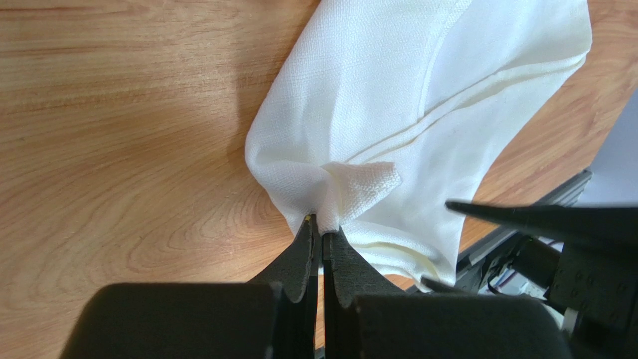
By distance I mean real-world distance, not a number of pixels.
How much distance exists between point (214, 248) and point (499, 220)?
0.493 ft

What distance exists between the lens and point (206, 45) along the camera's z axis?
10.9 centimetres

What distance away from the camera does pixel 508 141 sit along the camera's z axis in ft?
0.925

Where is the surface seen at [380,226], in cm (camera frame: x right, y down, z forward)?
(3.6, 2.8, 20.7)

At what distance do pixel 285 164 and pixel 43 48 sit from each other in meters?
0.086

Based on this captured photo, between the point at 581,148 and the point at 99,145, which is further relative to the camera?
the point at 581,148

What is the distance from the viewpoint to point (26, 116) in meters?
0.089

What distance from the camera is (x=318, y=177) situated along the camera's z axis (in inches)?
5.55

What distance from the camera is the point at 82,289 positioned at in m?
0.123

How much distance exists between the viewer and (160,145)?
115mm

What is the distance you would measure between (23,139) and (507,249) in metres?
0.546

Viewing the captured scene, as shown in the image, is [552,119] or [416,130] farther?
[552,119]

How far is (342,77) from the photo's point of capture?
0.484 ft

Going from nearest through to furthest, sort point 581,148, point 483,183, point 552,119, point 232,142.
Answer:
point 232,142 < point 483,183 < point 552,119 < point 581,148

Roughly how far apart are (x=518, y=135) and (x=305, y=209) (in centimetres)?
27.4

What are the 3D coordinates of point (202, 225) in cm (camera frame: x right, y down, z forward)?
(-5.3, 1.9, 14.3)

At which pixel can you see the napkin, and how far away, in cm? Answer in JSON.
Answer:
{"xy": [419, 104], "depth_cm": 19.1}

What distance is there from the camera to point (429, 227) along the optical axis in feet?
0.895
